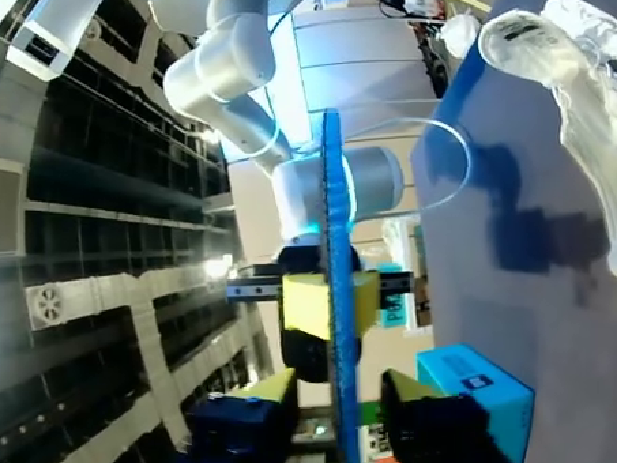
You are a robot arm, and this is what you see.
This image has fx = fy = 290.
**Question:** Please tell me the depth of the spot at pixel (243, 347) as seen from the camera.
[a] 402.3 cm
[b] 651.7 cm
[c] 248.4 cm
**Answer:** [b] 651.7 cm

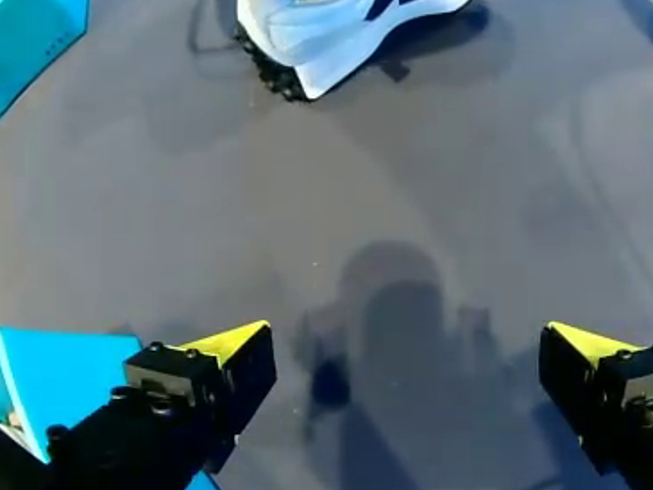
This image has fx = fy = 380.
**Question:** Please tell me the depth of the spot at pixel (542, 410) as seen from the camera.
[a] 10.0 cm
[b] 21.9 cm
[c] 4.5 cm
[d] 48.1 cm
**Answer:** [b] 21.9 cm

